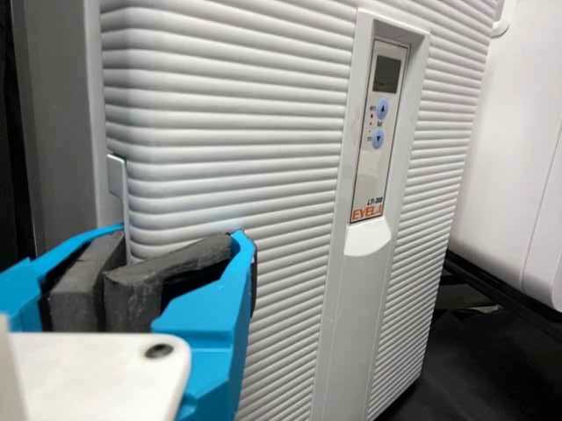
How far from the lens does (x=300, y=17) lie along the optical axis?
199 millimetres

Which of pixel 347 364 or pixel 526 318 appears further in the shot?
pixel 526 318

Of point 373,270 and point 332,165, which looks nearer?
point 332,165

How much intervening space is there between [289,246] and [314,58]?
0.107 meters

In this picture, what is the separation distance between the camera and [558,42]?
12.91 inches

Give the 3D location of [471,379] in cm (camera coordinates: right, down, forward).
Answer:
(23.5, 20.9, 48.4)

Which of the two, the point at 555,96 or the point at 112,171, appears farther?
the point at 555,96

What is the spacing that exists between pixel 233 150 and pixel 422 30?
0.166 m

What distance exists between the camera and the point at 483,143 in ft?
1.351

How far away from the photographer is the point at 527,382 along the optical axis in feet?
1.618

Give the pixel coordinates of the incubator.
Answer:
(61, 114)

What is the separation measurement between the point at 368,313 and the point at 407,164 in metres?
0.121

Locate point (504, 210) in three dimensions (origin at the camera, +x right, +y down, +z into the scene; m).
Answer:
(0.224, 0.002, 0.393)

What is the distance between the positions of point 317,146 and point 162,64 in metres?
0.100

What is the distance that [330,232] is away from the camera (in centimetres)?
25.8

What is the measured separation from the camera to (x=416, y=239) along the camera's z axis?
0.339 m

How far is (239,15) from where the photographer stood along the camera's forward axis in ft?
0.584

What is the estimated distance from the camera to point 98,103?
0.592 feet
